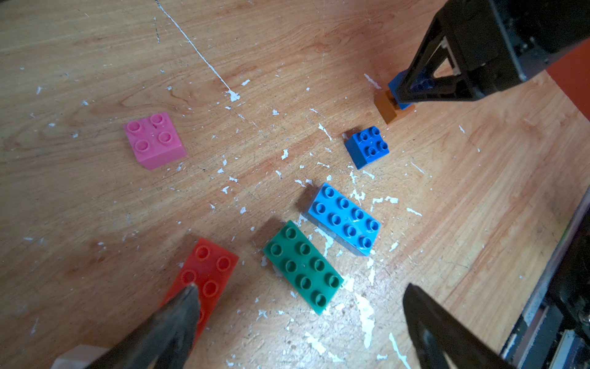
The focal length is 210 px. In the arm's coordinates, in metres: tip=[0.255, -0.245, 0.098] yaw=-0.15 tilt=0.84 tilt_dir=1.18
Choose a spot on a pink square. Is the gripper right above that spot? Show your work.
Pink square: at (155, 139)
Where the gripper would land: (272, 278)
Gap right in the picture: about -0.099 m
Gap up in the picture: about 0.098 m
Picture right, in the arm's axes = (cos(yaw), sin(yaw)) = (cos(-0.15), sin(-0.15)) = (0.989, -0.149)
Picture up, in the arm's axes = (-sin(yaw), cos(yaw)) = (0.149, 0.989)
Move = gap right * picture right + gap up * picture up = -0.099 * (0.989, -0.149) + 0.098 * (0.149, 0.989) = (-0.083, 0.112) m
Goal = tip + move = (0.255, -0.245) + (-0.083, 0.112) = (0.172, -0.133) m
Length of the move = sqrt((-0.083)^2 + 0.112^2) = 0.139 m
Lined up (within 0.02 m)? 0.139 >= 0.02, so no
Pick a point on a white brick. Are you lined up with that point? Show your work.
White brick: at (79, 357)
Where the gripper would land: (272, 278)
Gap right in the picture: about -0.114 m
Gap up in the picture: about -0.035 m
Picture right, in the arm's axes = (cos(yaw), sin(yaw)) = (cos(-0.15), sin(-0.15)) = (0.989, -0.149)
Picture up, in the arm's axes = (-sin(yaw), cos(yaw)) = (0.149, 0.989)
Move = gap right * picture right + gap up * picture up = -0.114 * (0.989, -0.149) + (-0.035) * (0.149, 0.989) = (-0.118, -0.018) m
Goal = tip + move = (0.255, -0.245) + (-0.118, -0.018) = (0.137, -0.263) m
Length of the move = sqrt((-0.118)^2 + (-0.018)^2) = 0.119 m
Lined up (within 0.02 m)? 0.119 >= 0.02, so no
